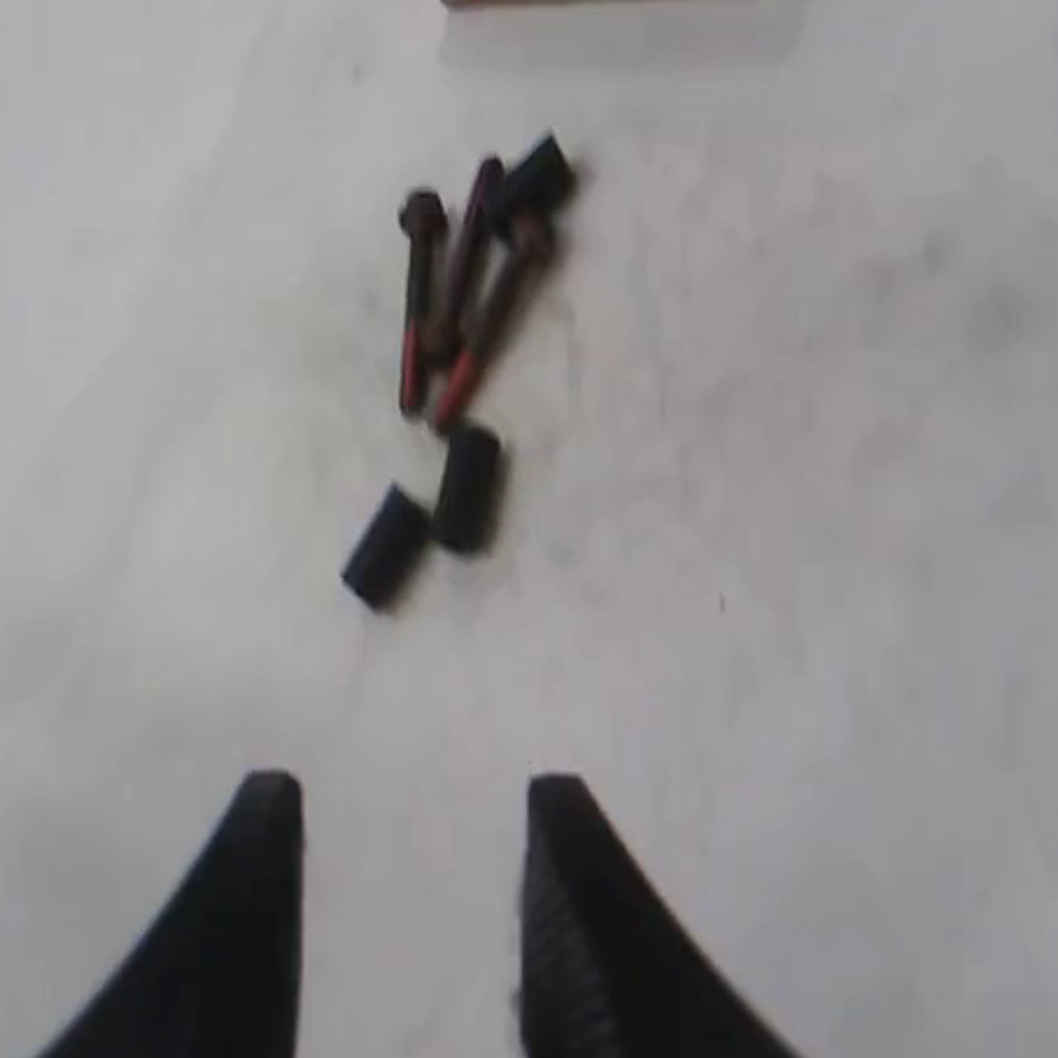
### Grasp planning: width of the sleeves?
0.7 inches

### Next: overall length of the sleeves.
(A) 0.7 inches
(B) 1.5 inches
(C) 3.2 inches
B

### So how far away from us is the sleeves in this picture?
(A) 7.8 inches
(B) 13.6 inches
B

